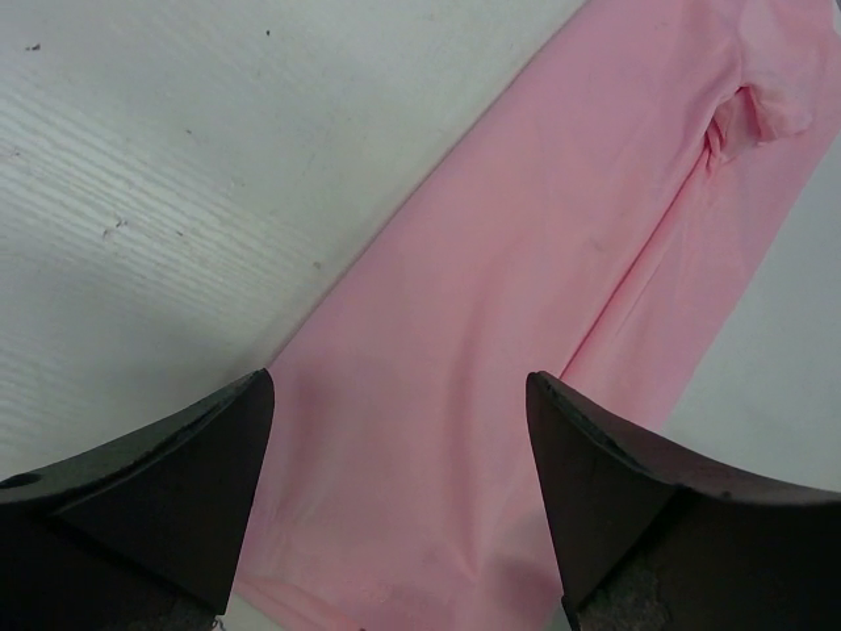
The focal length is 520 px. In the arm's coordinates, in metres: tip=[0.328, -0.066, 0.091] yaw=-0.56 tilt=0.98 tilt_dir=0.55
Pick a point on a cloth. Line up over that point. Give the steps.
Cloth: at (585, 242)
Spot straight below the gripper: (308, 351)
Gap right in the image ≈ 0.165 m
Gap up in the image ≈ 0.054 m
Image right, in the arm's axes = (cos(yaw), sin(yaw)) = (cos(-0.56), sin(-0.56)) = (0.847, -0.531)
Image up, in the arm's axes = (-sin(yaw), cos(yaw)) = (0.531, 0.847)
Move = gap right × image right + gap up × image up = 0.165 × (0.847, -0.531) + 0.054 × (0.531, 0.847) = (0.168, -0.042) m
Goal = tip + move = (0.328, -0.066) + (0.168, -0.042) = (0.496, -0.108) m
Length of the move = √(0.168² + (-0.042)²) = 0.173 m
Already lined up (within 0.02 m)? 0.173 ≥ 0.02, so no
